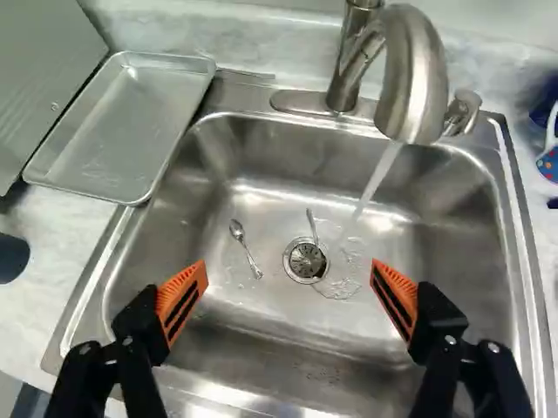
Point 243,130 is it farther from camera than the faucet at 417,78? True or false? true
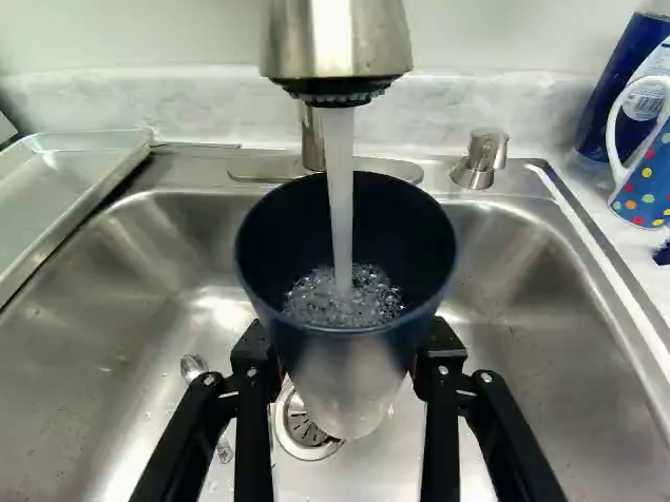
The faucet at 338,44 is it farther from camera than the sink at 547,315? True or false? false
